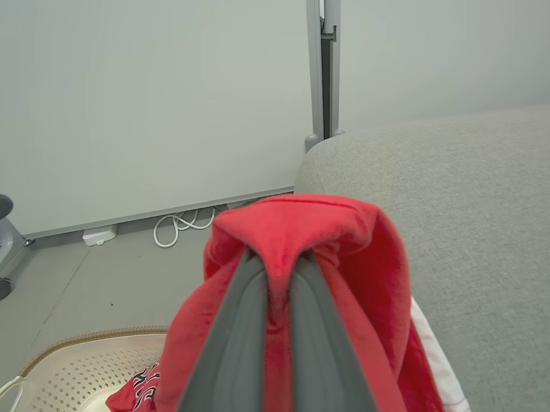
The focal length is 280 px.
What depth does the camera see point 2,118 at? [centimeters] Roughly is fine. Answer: Close to 66 centimeters.
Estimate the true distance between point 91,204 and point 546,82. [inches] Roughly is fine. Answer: I'd say 55 inches.
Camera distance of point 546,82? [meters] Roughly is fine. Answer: Roughly 0.75 meters.
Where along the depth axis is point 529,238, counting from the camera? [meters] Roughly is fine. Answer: I'd estimate 0.24 meters.
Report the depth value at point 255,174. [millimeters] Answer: The depth is 845 millimeters.
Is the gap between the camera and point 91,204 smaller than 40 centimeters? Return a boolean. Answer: false
